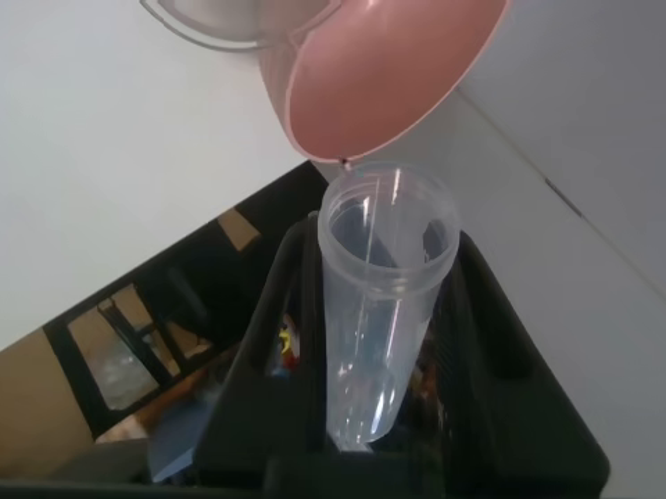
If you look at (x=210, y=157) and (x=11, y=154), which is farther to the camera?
(x=210, y=157)

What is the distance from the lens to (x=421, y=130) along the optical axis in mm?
504

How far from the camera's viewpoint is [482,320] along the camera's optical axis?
0.295ft

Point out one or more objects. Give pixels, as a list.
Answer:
- tube (375, 319)

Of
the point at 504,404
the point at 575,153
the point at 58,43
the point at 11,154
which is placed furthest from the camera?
the point at 575,153

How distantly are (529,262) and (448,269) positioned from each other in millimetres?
397

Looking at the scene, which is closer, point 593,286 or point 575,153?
point 575,153

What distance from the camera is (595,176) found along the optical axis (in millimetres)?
356

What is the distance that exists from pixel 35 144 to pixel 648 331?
0.477m

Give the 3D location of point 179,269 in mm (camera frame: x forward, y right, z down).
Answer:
(908, -308, 40)

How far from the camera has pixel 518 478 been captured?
2.43 inches

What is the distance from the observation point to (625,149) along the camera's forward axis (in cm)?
31.7

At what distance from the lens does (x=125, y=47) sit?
0.219m

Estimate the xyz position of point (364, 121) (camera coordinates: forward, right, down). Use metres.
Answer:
(0.299, 0.021, -0.085)

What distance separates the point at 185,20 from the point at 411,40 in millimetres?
142

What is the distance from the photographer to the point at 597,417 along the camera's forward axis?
435 millimetres

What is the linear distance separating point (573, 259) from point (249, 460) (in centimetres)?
43.0

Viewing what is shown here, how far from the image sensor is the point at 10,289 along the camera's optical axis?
0.308 metres
